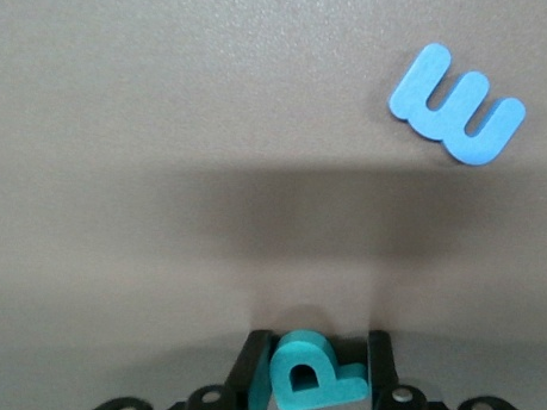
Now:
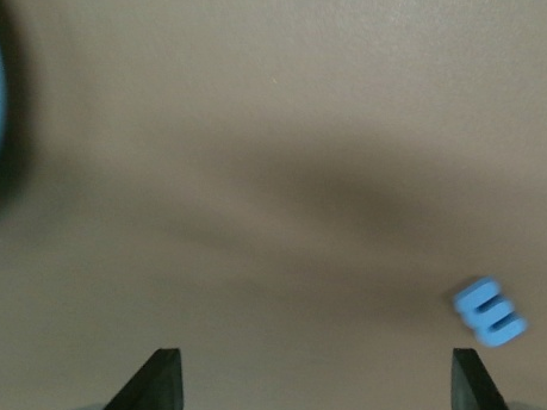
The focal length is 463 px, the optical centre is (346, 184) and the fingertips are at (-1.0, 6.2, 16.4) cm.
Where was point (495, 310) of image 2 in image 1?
[458, 96]
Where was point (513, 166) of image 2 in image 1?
out of view
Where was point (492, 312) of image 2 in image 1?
[455, 101]
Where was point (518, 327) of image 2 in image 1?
[512, 115]
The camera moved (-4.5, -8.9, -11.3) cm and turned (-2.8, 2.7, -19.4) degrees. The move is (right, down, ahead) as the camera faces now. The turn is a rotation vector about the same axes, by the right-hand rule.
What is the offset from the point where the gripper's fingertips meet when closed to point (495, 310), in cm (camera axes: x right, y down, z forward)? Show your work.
Match in image 1: (458, 96)
Lens distortion: small
Corrected for the turn = (458, 96) rotated by (2.8, -2.7, 19.4) degrees = (463, 113)
Disparity in y = 113 - 310 = -197 px
Pixels from centre = 113 - 184 = -71 px
Depth = (focal length * move down - pixels from centre * move ahead) / disparity = (463 * (-8.9) - (-71) * (-11.3)) / (-197) = (-4120.7 - 802.3) / (-197) = -4923 / (-197) = 25.0 cm
Right of the camera = (x - centre x) * depth / focal length = (495 - 346) * 25.0 / 463 = 8.0 cm
Down from the camera = (y - centre y) * depth / focal length = (310 - 184) * 25.0 / 463 = 6.8 cm
Offset = (right, down, depth) - fingertips = (8.0, 6.8, 25.0) - (-1.0, 6.2, 16.4) = (9.0, 0.6, 8.6) cm
Between the fingers? no
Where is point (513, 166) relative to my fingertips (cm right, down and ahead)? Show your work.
Match in image 1: out of view, so can't triangulate
Estimated depth ≈ 23.6 cm
Right of the camera = (x - centre x) * depth / focal length = (513 - 346) * 23.6 / 463 = 8.5 cm
Down from the camera = (y - centre y) * depth / focal length = (166 - 184) * 23.6 / 463 = -0.9 cm
Offset = (right, down, depth) - fingertips = (8.5, -0.9, 23.6) - (-1.0, 6.2, 16.4) = (9.5, -7.1, 7.2) cm
Between the fingers? no
